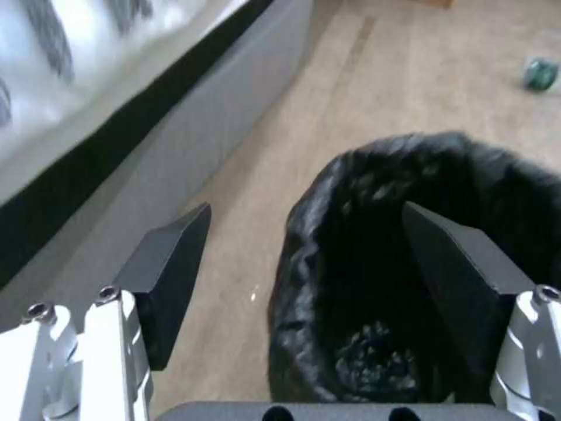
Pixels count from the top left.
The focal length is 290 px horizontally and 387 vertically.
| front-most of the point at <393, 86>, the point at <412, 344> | The point at <412, 344>. |
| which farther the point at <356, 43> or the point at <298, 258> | The point at <356, 43>. |
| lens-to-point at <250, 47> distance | 580mm. |
